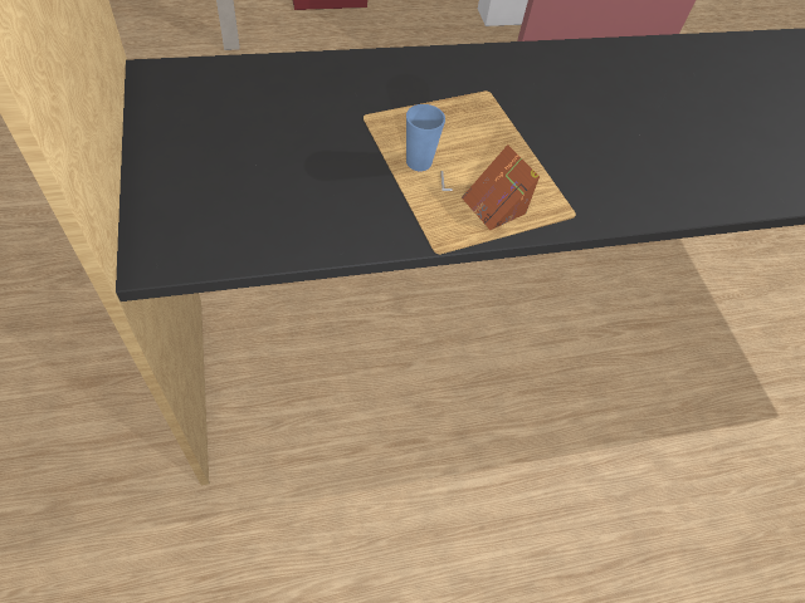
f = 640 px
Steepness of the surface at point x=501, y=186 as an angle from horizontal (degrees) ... 49
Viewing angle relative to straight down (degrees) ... 34
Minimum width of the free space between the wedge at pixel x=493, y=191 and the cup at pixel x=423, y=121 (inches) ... 3.3
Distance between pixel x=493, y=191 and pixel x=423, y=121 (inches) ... 6.9
